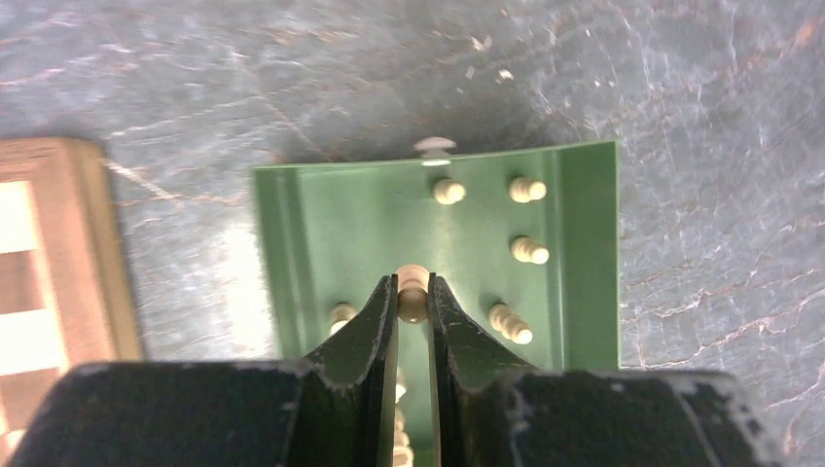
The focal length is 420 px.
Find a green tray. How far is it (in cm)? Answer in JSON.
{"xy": [353, 221], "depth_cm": 25.7}
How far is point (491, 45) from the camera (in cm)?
26.2
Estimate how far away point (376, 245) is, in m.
0.261
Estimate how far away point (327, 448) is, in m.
0.047
